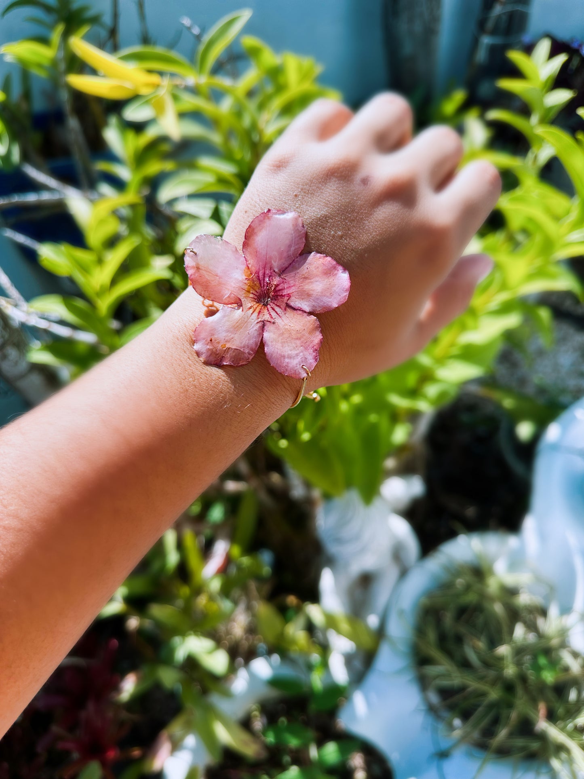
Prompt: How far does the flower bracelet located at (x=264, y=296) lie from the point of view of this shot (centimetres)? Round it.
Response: 29 cm

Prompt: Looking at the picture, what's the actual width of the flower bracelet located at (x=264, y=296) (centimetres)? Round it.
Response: 6 cm

